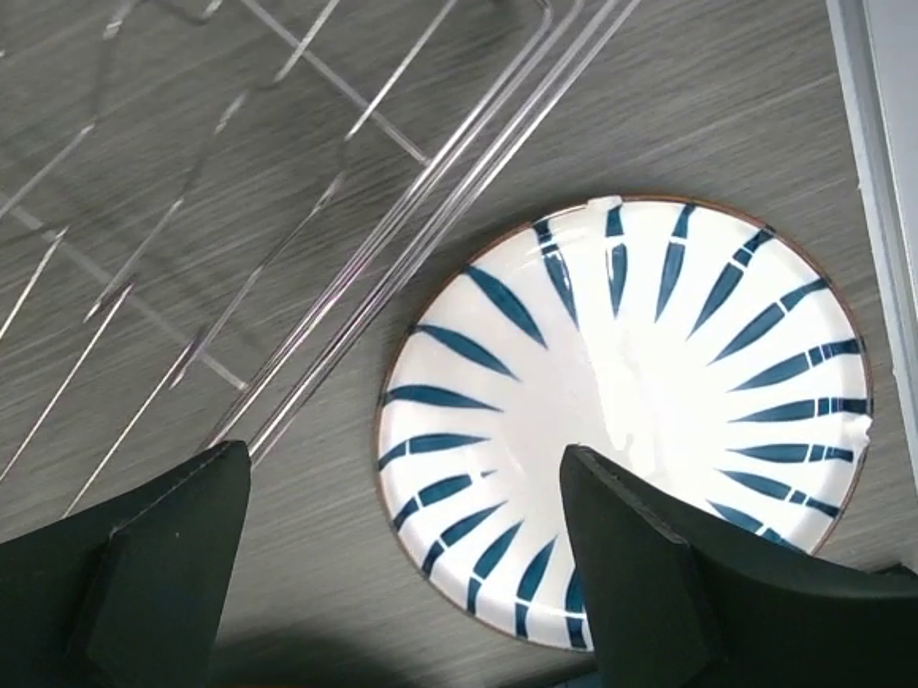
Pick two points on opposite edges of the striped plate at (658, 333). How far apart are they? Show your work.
Real size ~ 19.9 cm
Edge pixels: (389, 512), (846, 311)
Size in the image = sqrt((846 - 389)**2 + (512 - 311)**2) = 499 px
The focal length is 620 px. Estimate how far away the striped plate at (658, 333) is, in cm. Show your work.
Distance = focal length * real size / size in the image = 620 * 19.9 / 499 = 24.7 cm
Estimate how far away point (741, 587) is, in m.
0.07
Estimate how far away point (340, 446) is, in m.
0.28
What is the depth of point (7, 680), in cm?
6.3
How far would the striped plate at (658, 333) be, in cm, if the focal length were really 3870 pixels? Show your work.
Distance = focal length * real size / size in the image = 3870 * 19.9 / 499 = 154.3 cm
